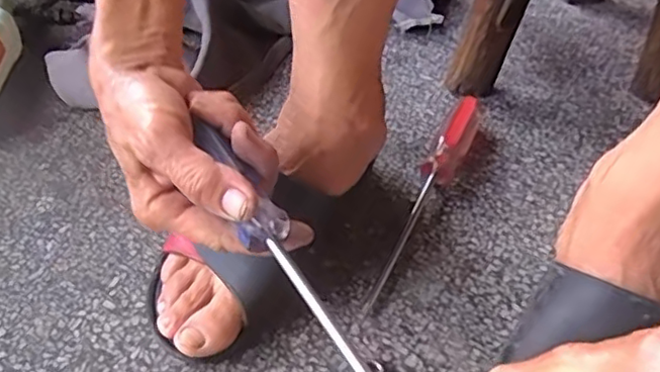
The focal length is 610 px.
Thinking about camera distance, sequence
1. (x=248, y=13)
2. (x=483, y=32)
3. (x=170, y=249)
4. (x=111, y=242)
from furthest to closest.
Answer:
(x=248, y=13) → (x=483, y=32) → (x=111, y=242) → (x=170, y=249)

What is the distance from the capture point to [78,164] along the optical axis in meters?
0.49

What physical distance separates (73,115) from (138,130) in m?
0.29

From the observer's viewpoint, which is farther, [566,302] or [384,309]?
[384,309]

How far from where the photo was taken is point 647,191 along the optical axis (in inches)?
13.22

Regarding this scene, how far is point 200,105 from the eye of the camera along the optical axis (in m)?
0.32

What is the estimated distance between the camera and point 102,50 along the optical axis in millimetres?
320

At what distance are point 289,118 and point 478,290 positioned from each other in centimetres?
17.5

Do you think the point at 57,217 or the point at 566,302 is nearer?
the point at 566,302

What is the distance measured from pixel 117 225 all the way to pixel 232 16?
28.8 cm

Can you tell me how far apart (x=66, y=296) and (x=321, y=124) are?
0.21m

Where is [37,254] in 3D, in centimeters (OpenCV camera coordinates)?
(-21.4, 5.0, 41.9)

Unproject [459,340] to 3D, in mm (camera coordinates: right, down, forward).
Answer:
(80, 99, 406)

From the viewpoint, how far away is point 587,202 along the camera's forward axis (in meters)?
0.36

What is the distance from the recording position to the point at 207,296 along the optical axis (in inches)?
14.36

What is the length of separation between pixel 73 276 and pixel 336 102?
21.9cm

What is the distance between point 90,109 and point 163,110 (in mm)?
292

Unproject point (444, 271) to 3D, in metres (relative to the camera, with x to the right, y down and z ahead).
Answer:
(0.077, 0.060, 0.447)

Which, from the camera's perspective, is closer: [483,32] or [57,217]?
[57,217]

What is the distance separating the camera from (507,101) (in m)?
0.60

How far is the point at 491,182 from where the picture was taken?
520 mm

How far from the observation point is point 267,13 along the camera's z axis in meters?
0.66

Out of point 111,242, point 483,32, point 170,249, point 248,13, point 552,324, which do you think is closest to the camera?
point 552,324
